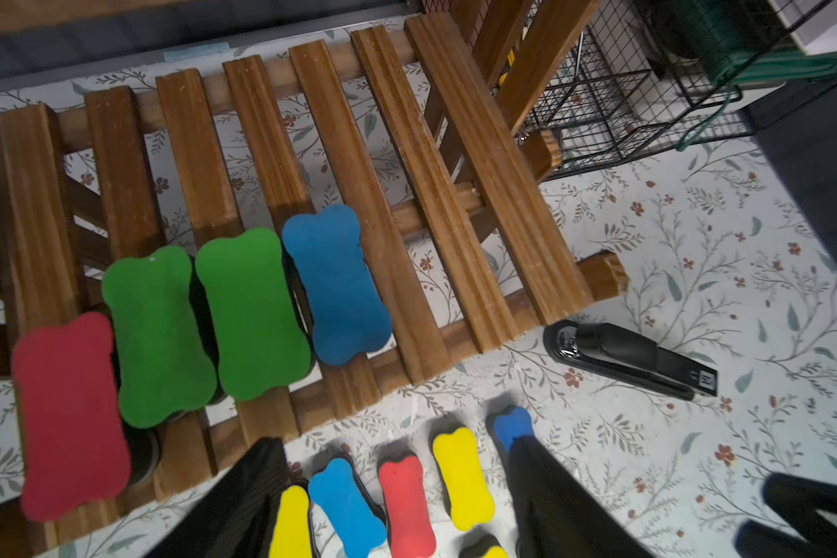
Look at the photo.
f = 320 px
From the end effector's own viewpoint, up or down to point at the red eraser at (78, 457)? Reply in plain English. The gripper, to aim squarely at the red eraser at (78, 457), must move in the image down.
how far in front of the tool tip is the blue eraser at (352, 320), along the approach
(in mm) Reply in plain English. Moving straight along its axis, the tool tip reaches the level of the blue eraser at (352, 320) after 63 mm.
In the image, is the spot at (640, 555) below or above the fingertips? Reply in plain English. The spot at (640, 555) appears below the fingertips in the image.
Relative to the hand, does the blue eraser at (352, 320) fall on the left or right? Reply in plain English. To reach the blue eraser at (352, 320), the hand has to go left.
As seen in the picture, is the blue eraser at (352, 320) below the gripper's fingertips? No.
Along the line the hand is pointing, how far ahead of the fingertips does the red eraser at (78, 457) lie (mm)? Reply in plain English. Counting only the direction the gripper points, the red eraser at (78, 457) is ahead of the jaw tips by 19 mm.
